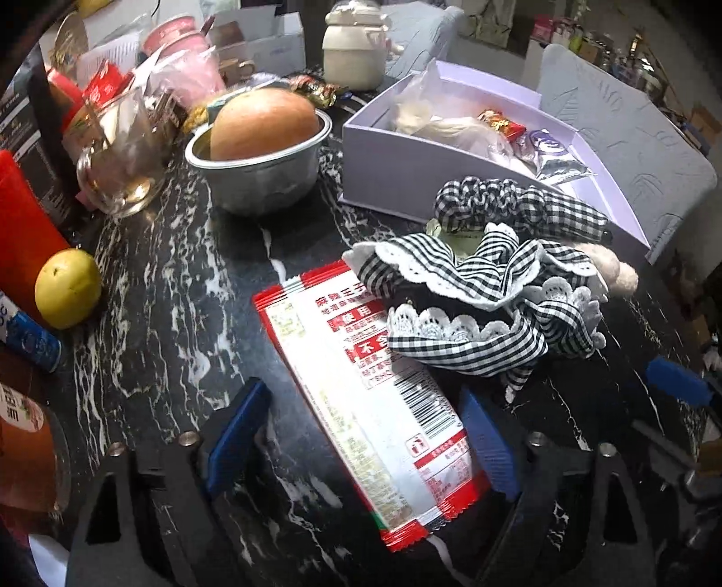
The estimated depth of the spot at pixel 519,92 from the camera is 35.8 cm.
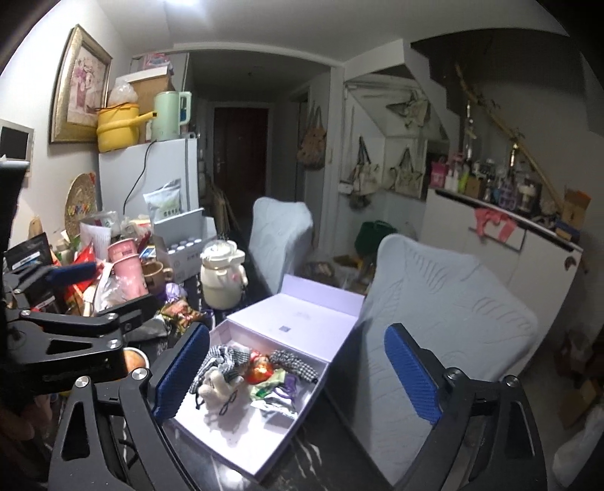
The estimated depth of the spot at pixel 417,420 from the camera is 37.5 cm.
